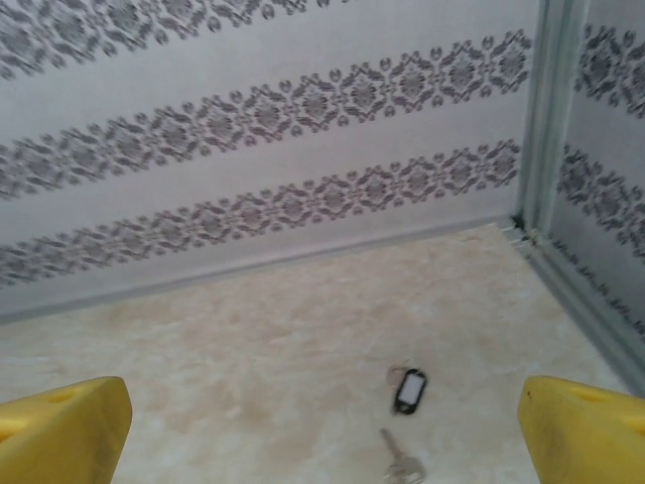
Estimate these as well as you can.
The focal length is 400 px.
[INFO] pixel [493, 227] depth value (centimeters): 55.4
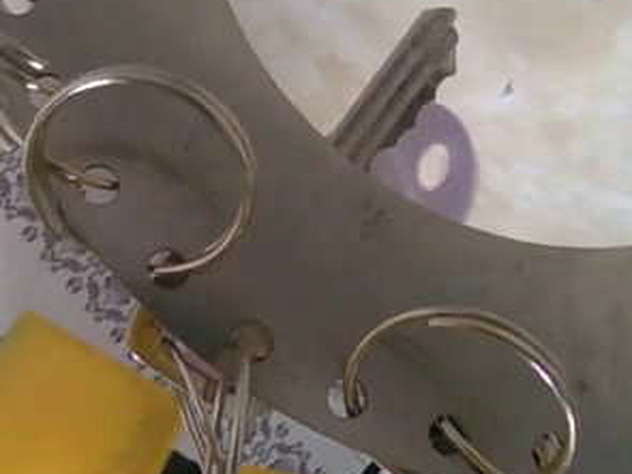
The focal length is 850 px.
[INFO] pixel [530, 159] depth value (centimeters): 33.0
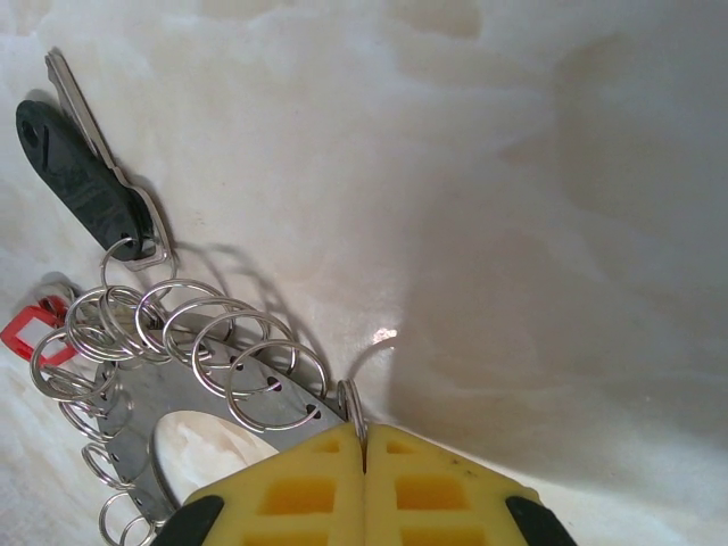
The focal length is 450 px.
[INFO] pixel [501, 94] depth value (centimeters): 6.4
